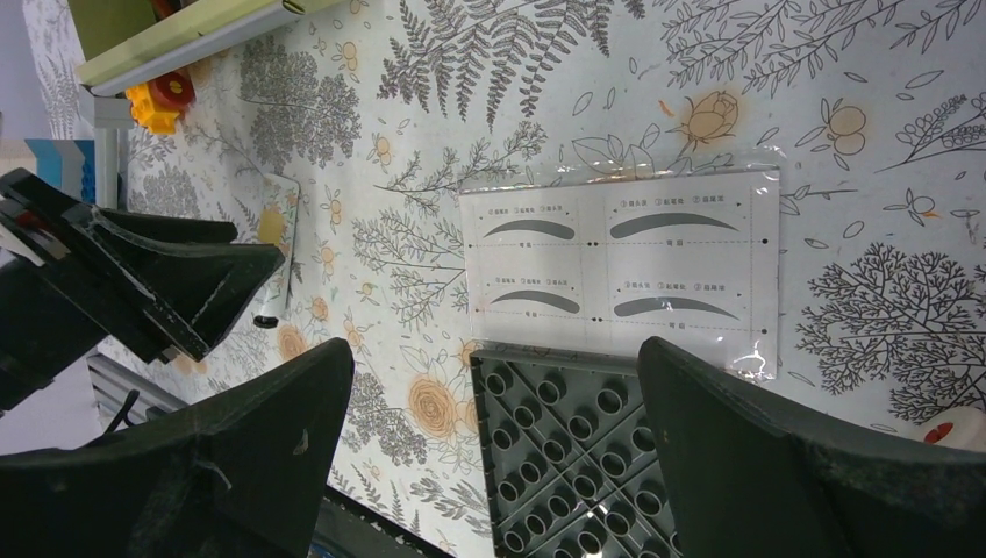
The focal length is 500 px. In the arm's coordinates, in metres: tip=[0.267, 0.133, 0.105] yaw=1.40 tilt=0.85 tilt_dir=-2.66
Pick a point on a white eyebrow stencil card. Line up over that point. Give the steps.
White eyebrow stencil card: at (611, 264)
Going straight down, the gripper lands at: (622, 282)
Gap right in the image ~ -0.005 m
Gap up in the image ~ 0.008 m
Image right, in the arm's axes = (cos(yaw), sin(yaw)) = (cos(1.40), sin(1.40)) = (0.170, 0.985)
Image up, in the arm's axes = (-sin(yaw), cos(yaw)) = (-0.985, 0.170)
Move = gap right * image right + gap up * image up = -0.005 * (0.170, 0.985) + 0.008 * (-0.985, 0.170) = (-0.009, -0.004) m
Goal = tip + move = (0.267, 0.133) + (-0.009, -0.004) = (0.258, 0.129) m
Distance to move = sqrt((-0.009)**2 + (-0.004)**2) = 0.010 m
Lined up before moving (within 0.02 m)? 0.010 < 0.02, so yes
